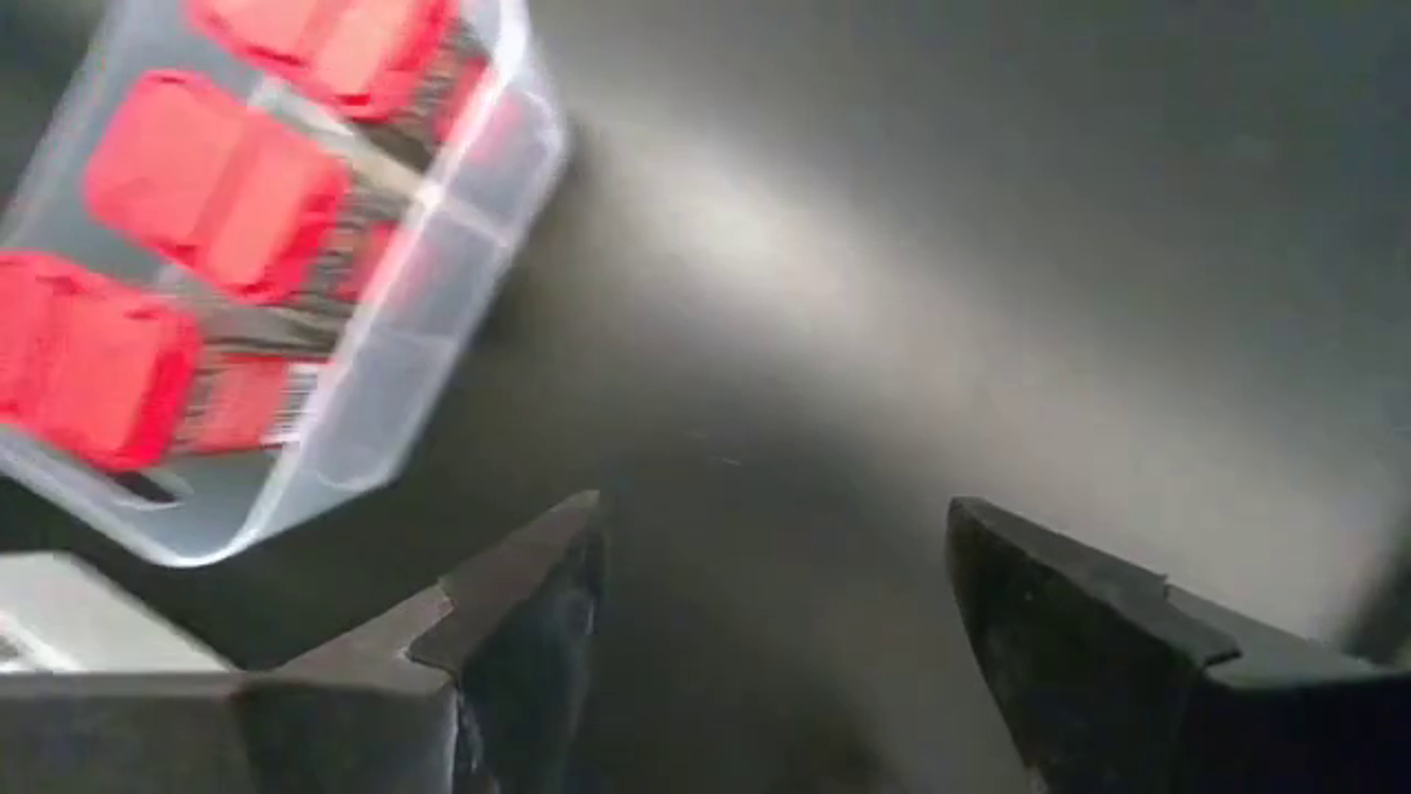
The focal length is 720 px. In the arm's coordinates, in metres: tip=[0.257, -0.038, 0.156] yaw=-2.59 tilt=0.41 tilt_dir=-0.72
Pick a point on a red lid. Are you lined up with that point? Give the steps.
Red lid: pixel (120, 373)
Going straight down, the gripper lands at: (797, 463)
Error right in the picture ≈ -0.183 m
Error up in the picture ≈ 0.027 m
Picture right, in the arm's axes = (cos(yaw), sin(yaw)) = (cos(-2.59), sin(-2.59)) = (-0.852, -0.524)
Picture up, in the arm's axes = (-sin(yaw), cos(yaw)) = (0.524, -0.852)
Move = error right * picture right + error up * picture up = -0.183 * (-0.852, -0.524) + 0.027 * (0.524, -0.852) = (0.170, 0.073) m
New position = tip + move = (0.257, -0.038) + (0.170, 0.073) = (0.427, 0.035) m
Distance to move = sqrt(0.170^2 + 0.073^2) = 0.185 m
Lined up (within 0.02 m)? 0.185 >= 0.02, so no
